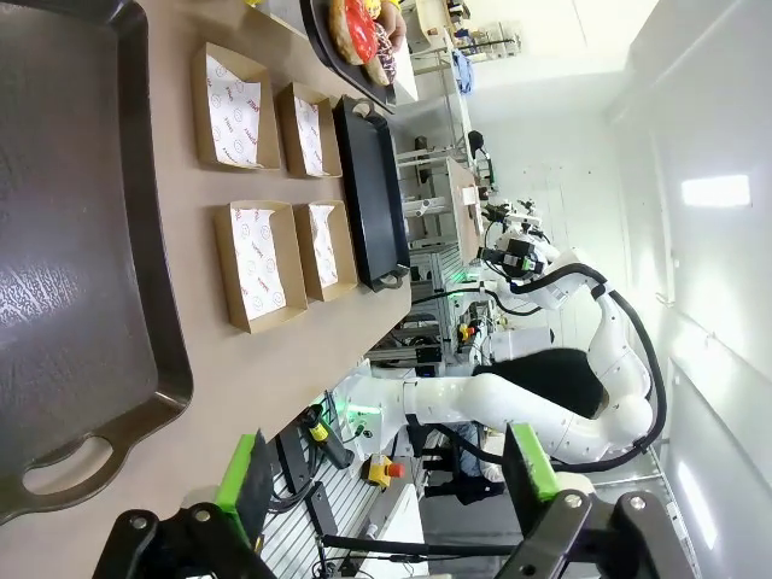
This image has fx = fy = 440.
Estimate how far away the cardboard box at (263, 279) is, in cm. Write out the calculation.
Physical size ≈ 15.5 cm
Edge pixels: (251, 202), (271, 328)
Apparent size = √((271 − 251)² + (328 − 202)²) = 128 px
Distance = focal length × physical size ÷ apparent size = 440 × 15.5 ÷ 128 = 53.3 cm
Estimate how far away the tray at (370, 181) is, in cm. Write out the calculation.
Physical size ≈ 41.7 cm
Edge pixels: (358, 100), (386, 288)
Apparent size = √((386 − 358)² + (288 − 100)²) = 190 px
Distance = focal length × physical size ÷ apparent size = 440 × 41.7 ÷ 190 = 96.6 cm
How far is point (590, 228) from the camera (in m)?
4.21
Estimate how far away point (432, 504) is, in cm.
327.7
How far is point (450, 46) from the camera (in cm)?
308.5
